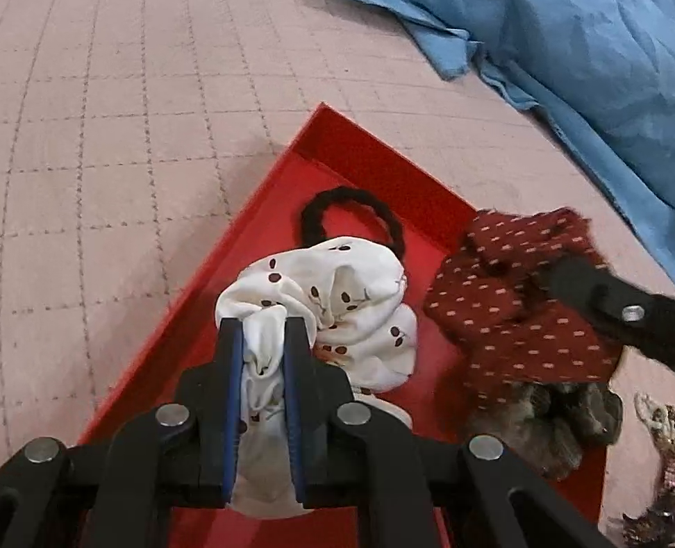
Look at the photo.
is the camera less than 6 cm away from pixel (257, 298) No
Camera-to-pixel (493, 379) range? Roughly 13.3 cm
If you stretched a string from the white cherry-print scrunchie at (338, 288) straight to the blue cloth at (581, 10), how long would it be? Roughly 47.8 cm
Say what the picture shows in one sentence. A black gripper holds a white patterned scrunchie over a red open box containing other hair ties, on a quilted pale surface beside a blue cloth.
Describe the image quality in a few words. Slightly soft and grainy
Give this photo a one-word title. Scrunchies
